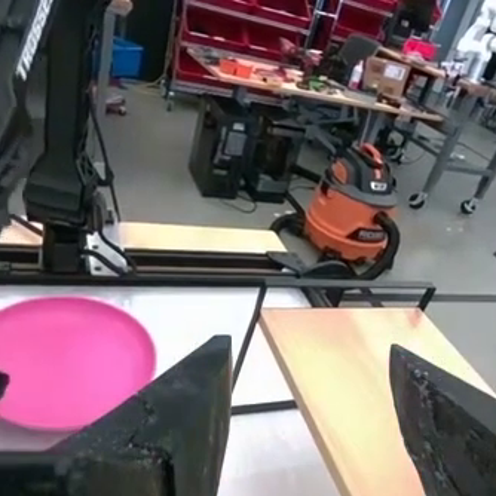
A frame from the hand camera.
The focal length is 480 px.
Q1. How far left or right should I steer the arm to line up with the shelf board @ 352,394? [mm] Digits only. Positive means left.
A1. -67

Q2. How far ahead along the tool axis is the shelf board @ 352,394 from the TCP? [mm] Digits only.
A2. 235

